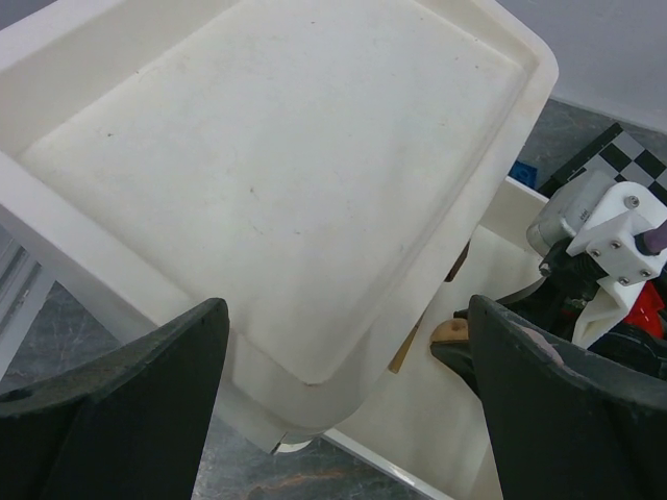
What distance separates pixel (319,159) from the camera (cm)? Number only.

22.0

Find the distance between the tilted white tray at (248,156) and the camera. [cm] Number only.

21.4

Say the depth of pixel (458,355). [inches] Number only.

12.0

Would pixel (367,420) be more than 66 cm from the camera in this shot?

Nope

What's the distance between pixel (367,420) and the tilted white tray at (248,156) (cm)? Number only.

20.8

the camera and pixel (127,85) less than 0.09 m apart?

Nope

